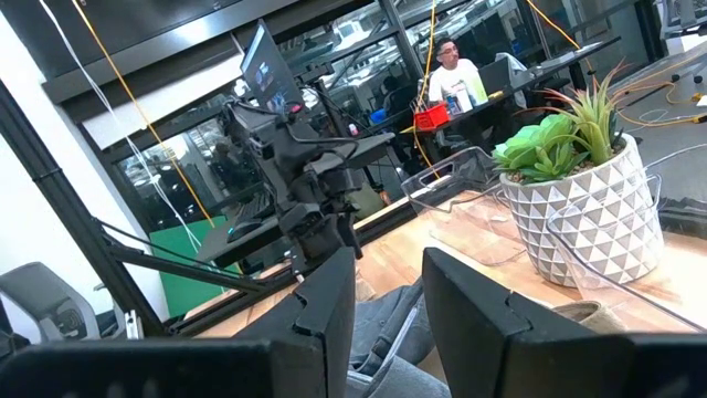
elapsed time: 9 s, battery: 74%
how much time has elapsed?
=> 9 seconds have elapsed.
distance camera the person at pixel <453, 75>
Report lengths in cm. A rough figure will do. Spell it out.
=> Two hundred sixty centimetres
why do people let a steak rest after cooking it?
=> resting helps the meat hold on to its juices when you cut it.
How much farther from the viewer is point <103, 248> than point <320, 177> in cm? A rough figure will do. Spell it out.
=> Nine centimetres
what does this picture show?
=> a robot gripper's view of a wooden tabletop with a potted plant and clear containers, in a workspace with other equipment and a seated man.
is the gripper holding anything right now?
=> it doesn't look like it's gripping anything, though some grey fabric is visible between and below its jaws.
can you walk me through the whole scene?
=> it's a tilted view of an office or lab, with a wooden table holding a potted plant in a white geometric planter, some clear plastic containers and some grey fabric. behind it there's a black robot arm, a monitor, and a man in a white top sitting near a desk. yellow and white cables hang down, and there are big windows in the background.
